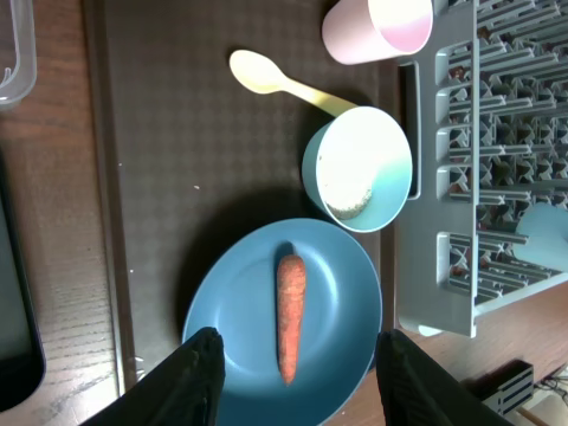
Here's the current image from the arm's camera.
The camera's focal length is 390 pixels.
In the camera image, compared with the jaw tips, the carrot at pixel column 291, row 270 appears higher.
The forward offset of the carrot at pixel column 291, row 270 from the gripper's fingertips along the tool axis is 0.23 meters.
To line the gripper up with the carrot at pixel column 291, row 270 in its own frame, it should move 0.01 meters left and 0.13 meters down.
